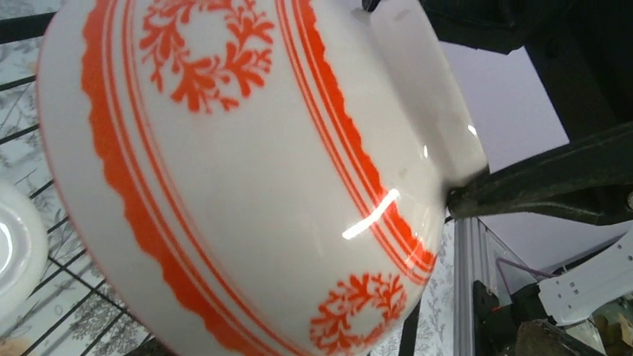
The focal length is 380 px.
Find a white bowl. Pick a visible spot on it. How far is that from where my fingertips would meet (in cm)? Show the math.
Where the fingertips would meet: pixel (358, 343), depth ≈ 9.5 cm
White bowl: pixel (261, 141), depth ≈ 5.7 cm
Ahead = object depth − fingertip depth = 5.7 − 9.5 = -3.8 cm
Right of the fingertips ≈ -1.5 cm
Down from the fingertips ≈ -4.4 cm
Straight-line distance = √(ahead² + right² + down²) = √((-3.8)² + (-1.5)² + (-4.4)²) = 6.0 cm
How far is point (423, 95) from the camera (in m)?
0.074
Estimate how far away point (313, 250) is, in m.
0.061
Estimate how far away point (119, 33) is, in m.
0.059
